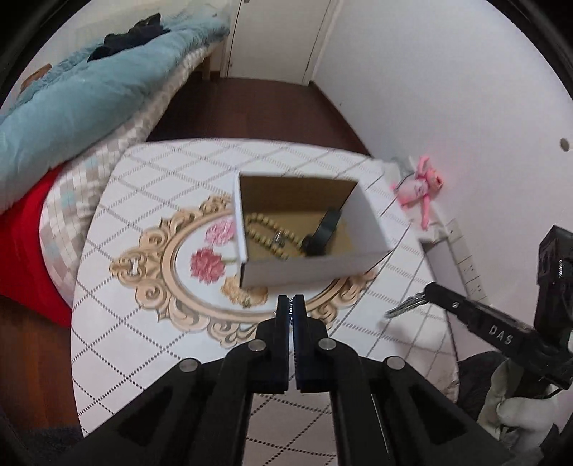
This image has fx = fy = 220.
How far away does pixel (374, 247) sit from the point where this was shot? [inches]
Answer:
10.8
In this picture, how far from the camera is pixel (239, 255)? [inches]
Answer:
8.1
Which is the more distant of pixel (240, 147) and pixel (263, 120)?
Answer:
pixel (263, 120)
